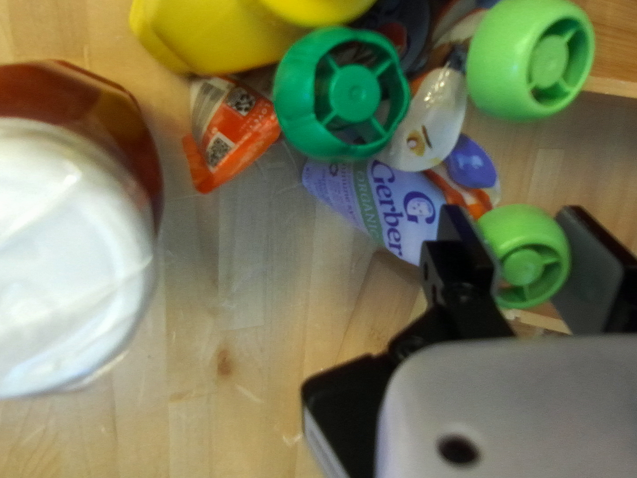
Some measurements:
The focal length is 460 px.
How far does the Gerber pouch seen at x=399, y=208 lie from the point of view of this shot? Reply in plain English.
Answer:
It's roughly 19.5 cm from the lens.
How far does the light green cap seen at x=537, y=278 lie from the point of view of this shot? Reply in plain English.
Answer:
It's roughly 14.6 cm from the lens.
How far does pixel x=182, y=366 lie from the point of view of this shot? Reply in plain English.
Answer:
It's roughly 27.1 cm from the lens.
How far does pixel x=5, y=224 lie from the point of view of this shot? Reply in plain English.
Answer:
It's roughly 8.2 cm from the lens.
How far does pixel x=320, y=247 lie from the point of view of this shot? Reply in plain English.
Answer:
It's roughly 28.2 cm from the lens.
